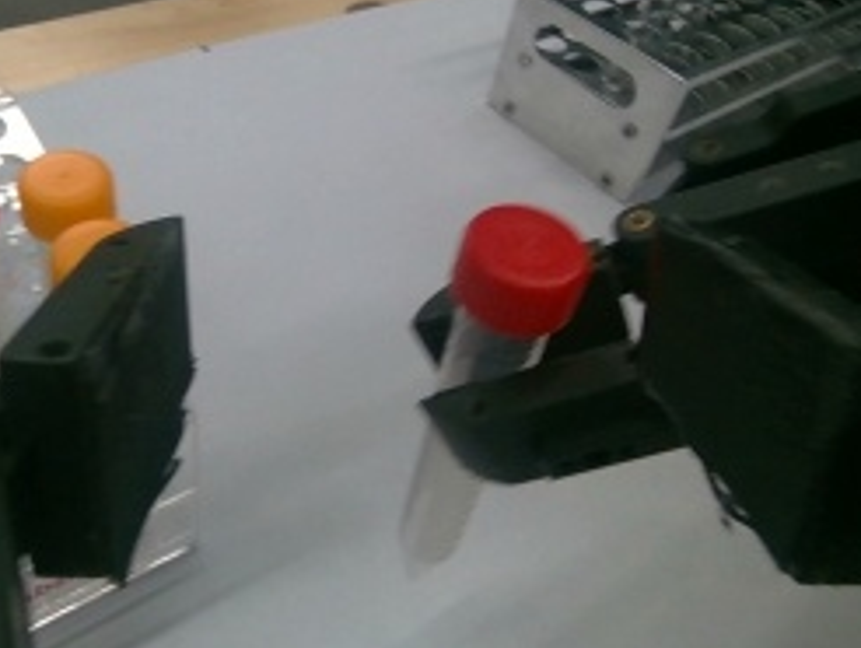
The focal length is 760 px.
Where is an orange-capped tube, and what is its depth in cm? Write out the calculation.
Pixel: (68, 197)
Endpoints: (22, 208), (110, 172)
Span in pixels = sqrt((110 - 22)^2 + (208 - 172)^2) = 95 px
True span: about 2.0 cm
Distance = focal length * true span / span in pixels = 760 * 2.0 / 95 = 16.0 cm
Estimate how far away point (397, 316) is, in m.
0.313
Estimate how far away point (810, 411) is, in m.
0.071
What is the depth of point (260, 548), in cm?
23.7
